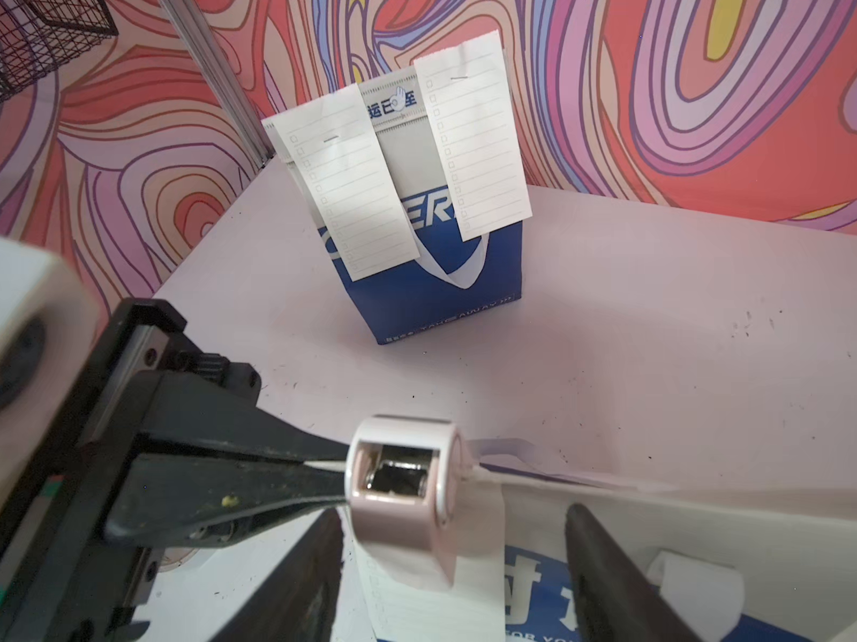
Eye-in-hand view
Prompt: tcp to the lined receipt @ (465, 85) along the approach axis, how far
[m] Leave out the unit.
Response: 0.287

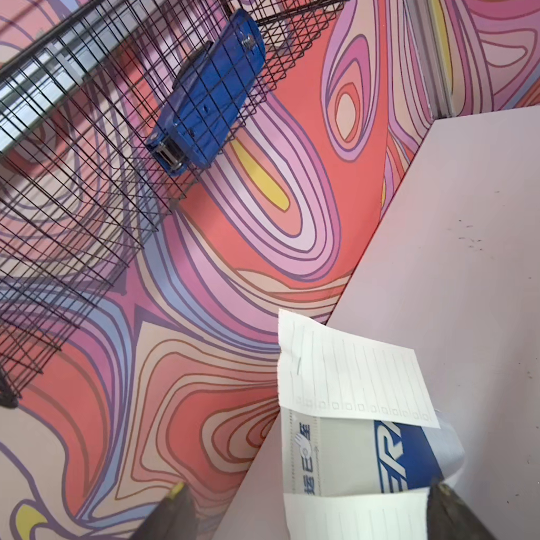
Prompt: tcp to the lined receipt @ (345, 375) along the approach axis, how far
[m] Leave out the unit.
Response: 0.152

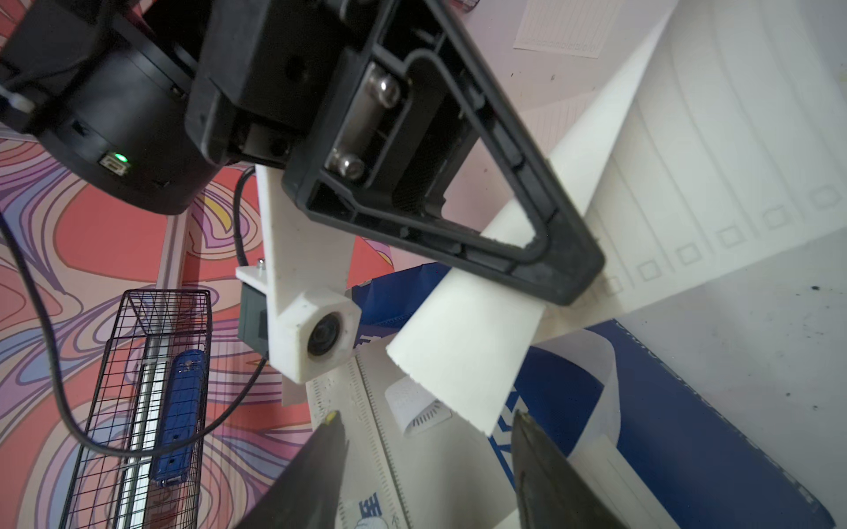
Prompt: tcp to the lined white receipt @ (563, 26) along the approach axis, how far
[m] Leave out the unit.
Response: 0.341

